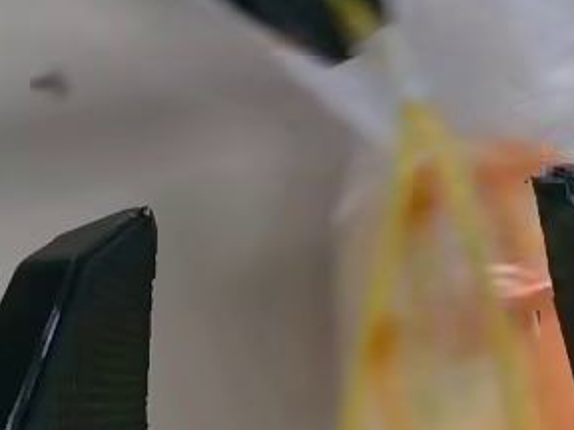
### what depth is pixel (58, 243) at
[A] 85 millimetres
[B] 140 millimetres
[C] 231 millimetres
[A] 85 millimetres

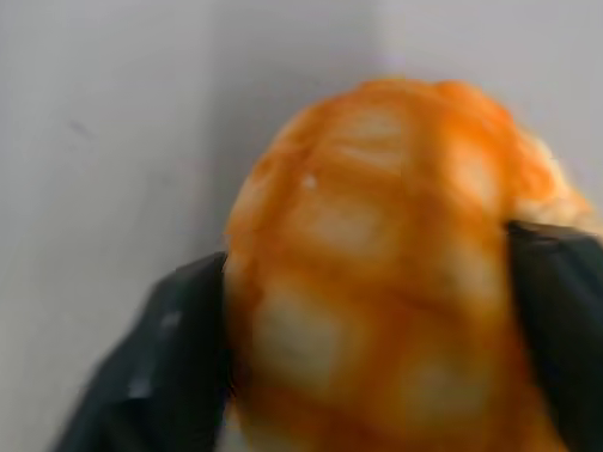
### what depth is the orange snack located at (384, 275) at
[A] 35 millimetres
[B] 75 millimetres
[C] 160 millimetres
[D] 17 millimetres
[B] 75 millimetres

